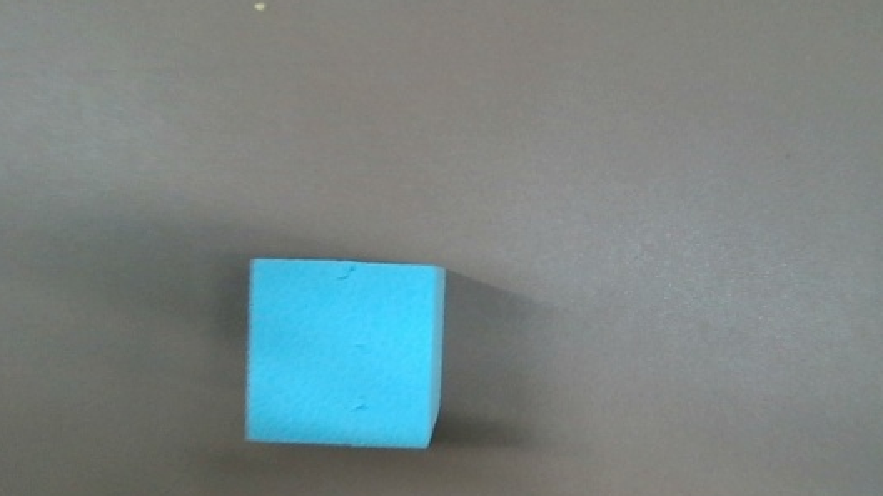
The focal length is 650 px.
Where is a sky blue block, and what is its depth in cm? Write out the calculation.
Pixel: (346, 336)
Edge pixels: (341, 445), (348, 261)
Apparent size = sqrt((348 - 341)^2 + (445 - 261)^2) = 184 px
True size ≈ 5.9 cm
Depth = focal length * true size / apparent size = 650 * 5.9 / 184 = 20.8 cm
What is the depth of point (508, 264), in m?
0.263
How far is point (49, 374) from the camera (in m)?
0.265
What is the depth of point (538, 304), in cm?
26.4
